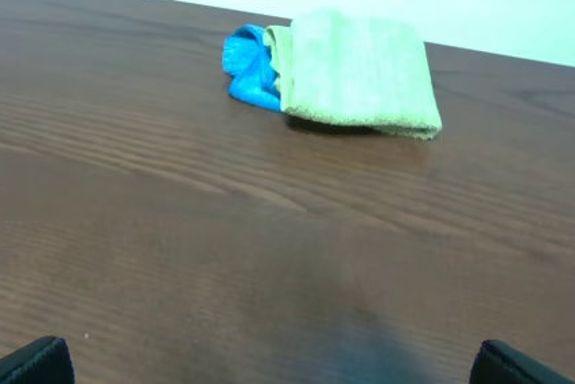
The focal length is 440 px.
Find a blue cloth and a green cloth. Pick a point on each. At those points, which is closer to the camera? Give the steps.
Blue cloth: pixel (247, 68), depth ~ 42.3 cm
Green cloth: pixel (349, 64), depth ~ 38.1 cm
Depths: 38.1 < 42.3
Closer to the camera: green cloth
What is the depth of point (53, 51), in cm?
47.7
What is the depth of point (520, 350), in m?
0.256
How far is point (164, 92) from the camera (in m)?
0.431
